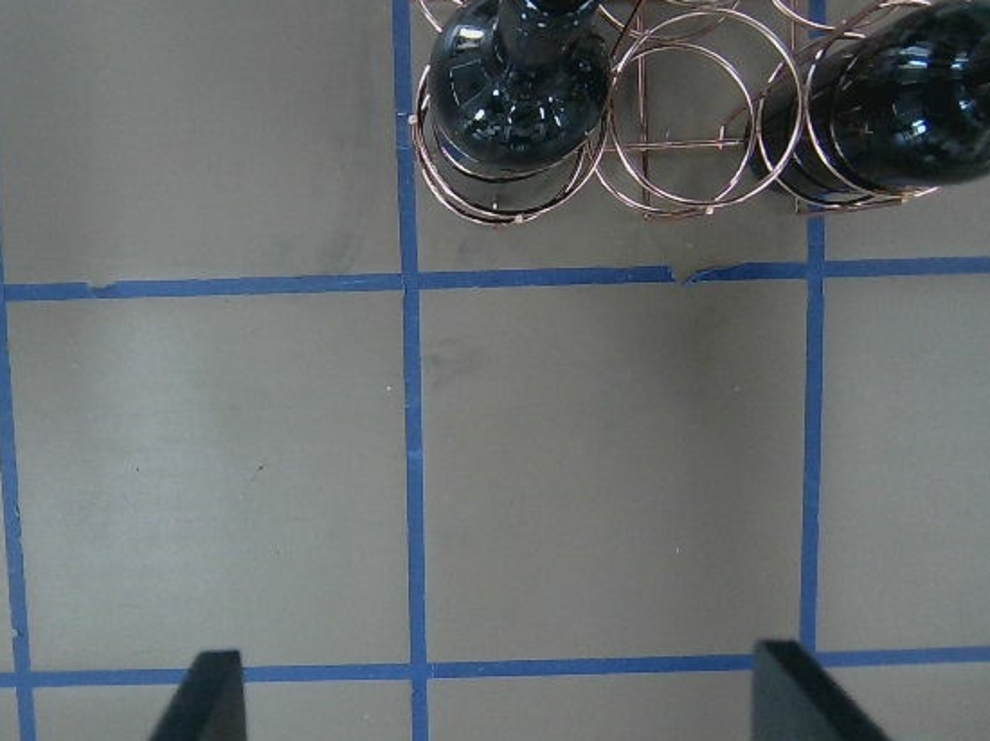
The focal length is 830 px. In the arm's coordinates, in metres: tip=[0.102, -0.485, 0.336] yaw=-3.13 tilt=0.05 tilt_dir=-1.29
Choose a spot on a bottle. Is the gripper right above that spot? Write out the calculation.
Bottle: pixel (521, 72)
Going straight down, the gripper lands at: (461, 430)
Gap right in the image ≈ 0.020 m
Gap up in the image ≈ 0.151 m
Image right, in the arm's axes = (cos(yaw), sin(yaw)) = (cos(-3.13), sin(-3.13)) = (-1.000, -0.012)
Image up, in the arm's axes = (-sin(yaw), cos(yaw)) = (0.012, -1.000)
Move = gap right * image right + gap up * image up = 0.020 * (-1.000, -0.012) + 0.151 * (0.012, -1.000) = (-0.018, -0.151) m
Goal = tip + move = (0.102, -0.485) + (-0.018, -0.151) = (0.084, -0.636) m
Distance to move = sqrt((-0.018)^2 + (-0.151)^2) = 0.152 m
Lined up (within 0.02 m)? 0.152 >= 0.02, so no
